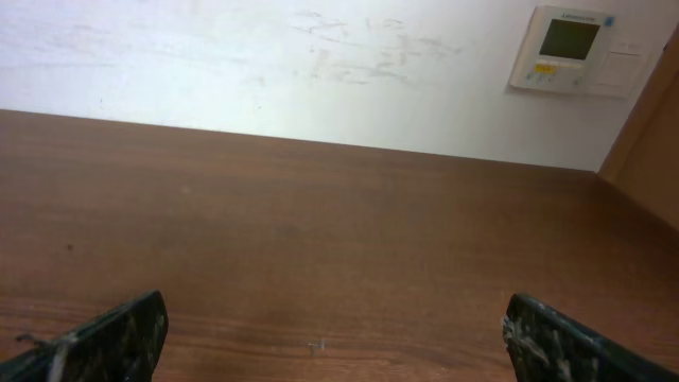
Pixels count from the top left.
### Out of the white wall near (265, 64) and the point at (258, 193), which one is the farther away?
the white wall near (265, 64)

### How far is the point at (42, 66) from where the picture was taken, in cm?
54.3 centimeters

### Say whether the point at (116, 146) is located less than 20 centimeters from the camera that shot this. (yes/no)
no

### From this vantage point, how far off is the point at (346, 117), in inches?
23.7 inches

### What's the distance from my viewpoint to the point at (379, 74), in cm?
56.9 centimeters

